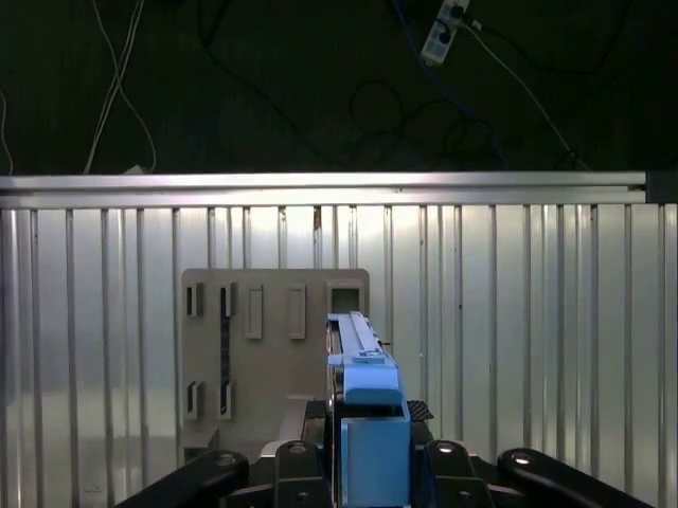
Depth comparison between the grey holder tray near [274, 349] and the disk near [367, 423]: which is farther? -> grey holder tray
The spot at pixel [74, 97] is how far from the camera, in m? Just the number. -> 1.301
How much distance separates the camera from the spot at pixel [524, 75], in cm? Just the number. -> 132.1
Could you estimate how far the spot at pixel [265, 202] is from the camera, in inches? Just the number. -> 18.7
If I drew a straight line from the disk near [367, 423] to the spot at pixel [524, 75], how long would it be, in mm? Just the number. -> 1476
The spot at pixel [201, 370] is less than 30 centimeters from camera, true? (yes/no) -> No.
